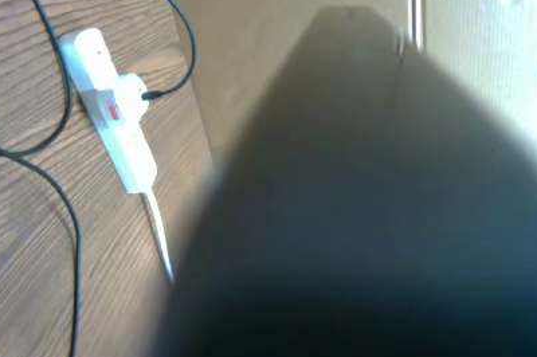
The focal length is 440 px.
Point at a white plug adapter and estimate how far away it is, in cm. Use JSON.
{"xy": [110, 91], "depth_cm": 48.5}
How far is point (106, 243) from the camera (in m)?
0.526
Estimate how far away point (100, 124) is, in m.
0.516
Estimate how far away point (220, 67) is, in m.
0.836
